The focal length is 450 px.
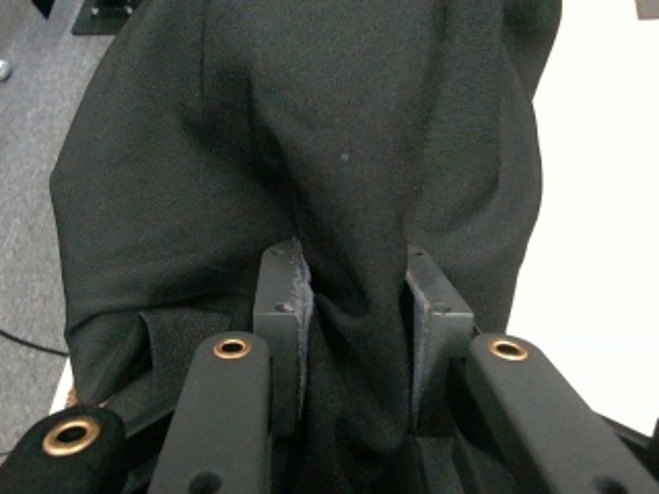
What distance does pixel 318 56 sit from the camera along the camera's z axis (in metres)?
0.083

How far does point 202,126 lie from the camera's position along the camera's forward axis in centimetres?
9.6

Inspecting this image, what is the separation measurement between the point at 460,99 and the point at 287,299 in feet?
0.200

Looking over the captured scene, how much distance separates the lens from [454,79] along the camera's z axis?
101 millimetres

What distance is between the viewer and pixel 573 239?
39.9 cm

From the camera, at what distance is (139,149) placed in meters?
0.102

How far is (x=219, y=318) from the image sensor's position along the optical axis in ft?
0.363

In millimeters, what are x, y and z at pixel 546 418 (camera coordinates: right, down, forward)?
(27, 22, 58)

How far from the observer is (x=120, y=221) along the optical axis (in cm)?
10.4

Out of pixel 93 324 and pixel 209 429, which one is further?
pixel 93 324

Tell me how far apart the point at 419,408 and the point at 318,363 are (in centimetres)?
2.1

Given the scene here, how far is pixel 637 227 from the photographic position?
39.6cm

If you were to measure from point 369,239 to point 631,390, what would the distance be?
0.368 m

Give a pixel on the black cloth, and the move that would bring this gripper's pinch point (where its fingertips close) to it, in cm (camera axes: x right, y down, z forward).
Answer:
[320, 155], offset (-0.5, -2.3, -3.1)

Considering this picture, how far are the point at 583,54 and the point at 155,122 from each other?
0.497 m

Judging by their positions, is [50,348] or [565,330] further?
[50,348]

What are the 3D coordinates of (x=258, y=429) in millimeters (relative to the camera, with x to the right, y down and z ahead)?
(-9, 22, 54)

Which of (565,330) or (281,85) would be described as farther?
(565,330)
